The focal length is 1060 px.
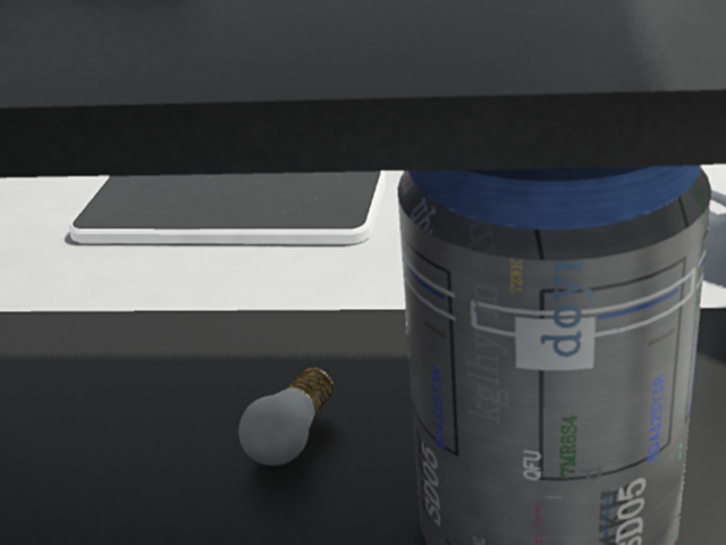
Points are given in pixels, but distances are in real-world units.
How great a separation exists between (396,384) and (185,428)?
0.079m

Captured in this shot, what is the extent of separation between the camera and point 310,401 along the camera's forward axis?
36.6 centimetres

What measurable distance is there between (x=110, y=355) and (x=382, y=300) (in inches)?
4.79

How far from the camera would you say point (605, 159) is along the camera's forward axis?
20.0 cm

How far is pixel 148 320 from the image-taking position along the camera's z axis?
1.473ft

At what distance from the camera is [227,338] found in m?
0.432

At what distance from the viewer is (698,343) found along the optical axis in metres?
0.402

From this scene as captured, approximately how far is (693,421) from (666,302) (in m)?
0.130

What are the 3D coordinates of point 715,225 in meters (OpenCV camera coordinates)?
(0.172, -0.023, 0.511)

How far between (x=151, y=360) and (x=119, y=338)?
2.3 cm

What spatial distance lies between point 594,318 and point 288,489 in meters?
0.147

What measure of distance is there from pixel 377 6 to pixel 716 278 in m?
0.276

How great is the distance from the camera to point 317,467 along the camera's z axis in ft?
1.180

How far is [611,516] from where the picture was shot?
10.83 inches

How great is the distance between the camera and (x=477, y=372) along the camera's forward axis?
0.849ft

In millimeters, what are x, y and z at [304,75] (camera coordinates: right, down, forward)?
(-12, -39, 213)

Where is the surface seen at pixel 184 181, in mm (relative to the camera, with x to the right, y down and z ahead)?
(-97, -50, 583)

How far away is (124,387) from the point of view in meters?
0.409
